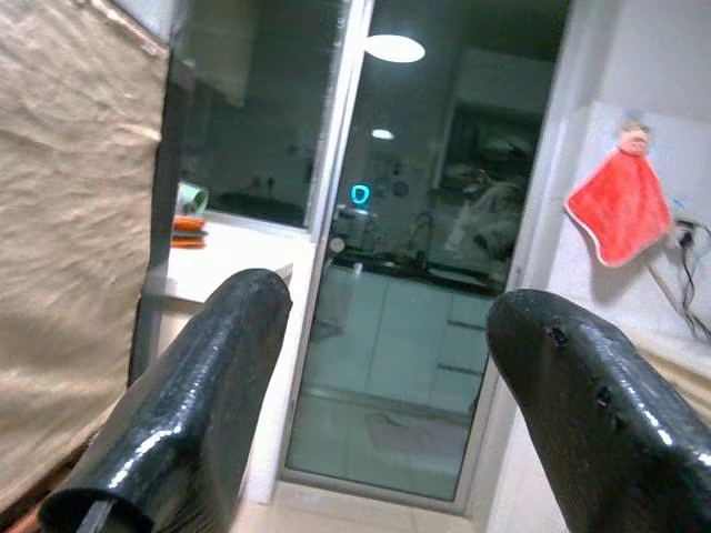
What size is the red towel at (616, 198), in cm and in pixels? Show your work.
True span ≈ 20.8 cm
Edge pixels: (596, 168), (648, 246)
Span in the image = √((648 − 596)² + (246 − 168)²) = 94 px
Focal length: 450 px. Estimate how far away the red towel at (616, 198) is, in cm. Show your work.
Distance from the camera = focal length × true span / span in the image = 450 × 20.8 / 94 = 99.6 cm
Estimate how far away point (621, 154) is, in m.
1.015
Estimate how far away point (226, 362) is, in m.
0.067
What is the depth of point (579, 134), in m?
1.072
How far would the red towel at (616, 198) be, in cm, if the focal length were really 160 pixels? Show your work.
Distance from the camera = focal length × true span / span in the image = 160 × 20.8 / 94 = 35.4 cm
